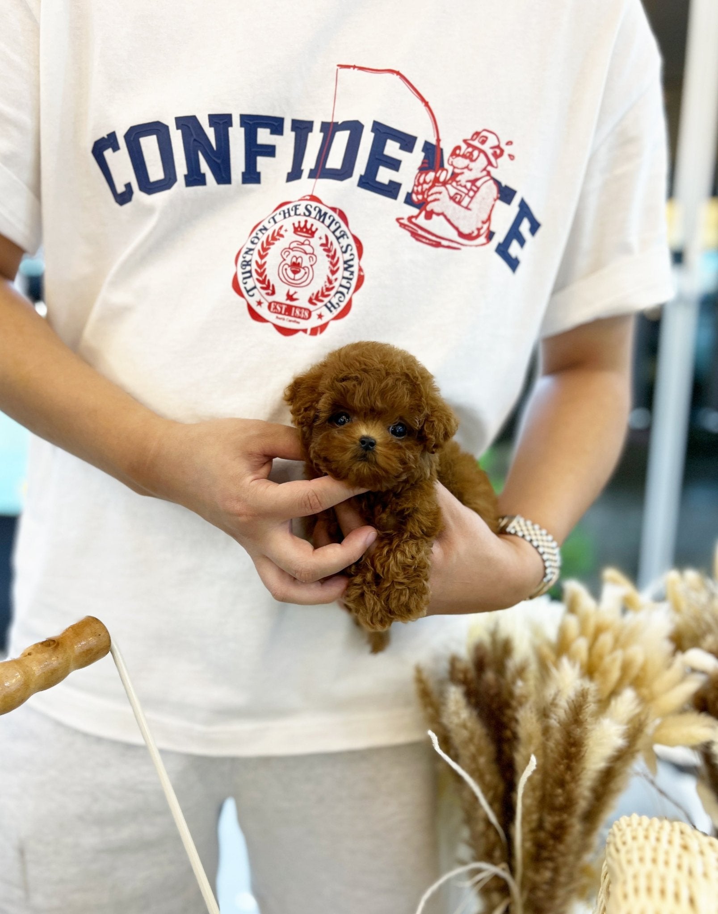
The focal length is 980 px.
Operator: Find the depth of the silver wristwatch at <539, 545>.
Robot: 31.3 in from the camera.
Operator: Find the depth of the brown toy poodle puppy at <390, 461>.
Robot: 24.6 in from the camera.
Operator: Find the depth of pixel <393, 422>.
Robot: 25.1 in from the camera.
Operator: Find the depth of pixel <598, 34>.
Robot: 29.5 in from the camera.
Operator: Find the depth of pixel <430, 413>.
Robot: 25.4 in from the camera.
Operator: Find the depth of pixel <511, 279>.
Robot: 30.5 in from the camera.
